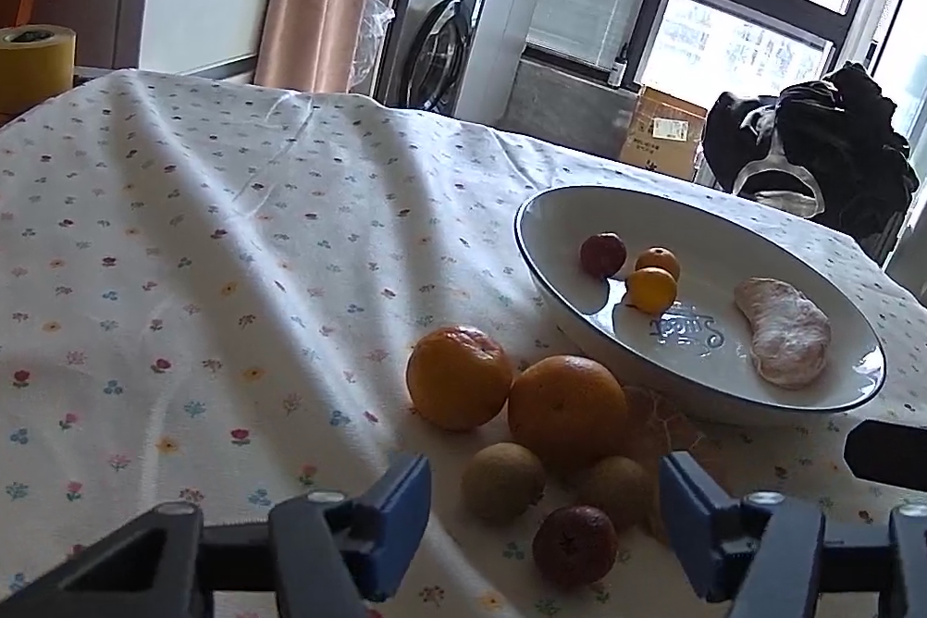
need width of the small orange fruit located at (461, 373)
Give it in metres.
Around 0.038 m.
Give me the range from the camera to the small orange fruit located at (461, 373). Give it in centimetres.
Around 24.3 cm.
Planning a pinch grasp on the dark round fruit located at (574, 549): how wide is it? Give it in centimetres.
Around 2.6 cm.
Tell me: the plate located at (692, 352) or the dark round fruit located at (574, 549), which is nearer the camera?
The dark round fruit.
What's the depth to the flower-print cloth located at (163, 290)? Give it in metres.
Around 0.267 m.
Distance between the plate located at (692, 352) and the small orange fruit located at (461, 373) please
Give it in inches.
Around 5.9 in.
